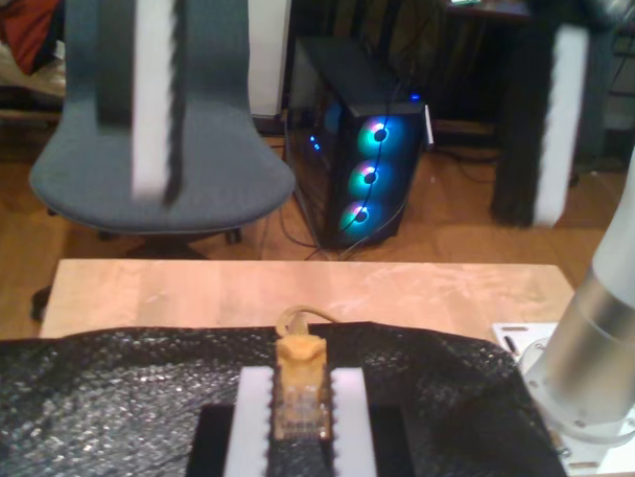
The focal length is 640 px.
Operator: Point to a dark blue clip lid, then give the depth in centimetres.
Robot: can't see any dark blue clip lid
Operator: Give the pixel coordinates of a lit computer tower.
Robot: (x=370, y=173)
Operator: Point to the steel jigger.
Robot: no steel jigger in this image
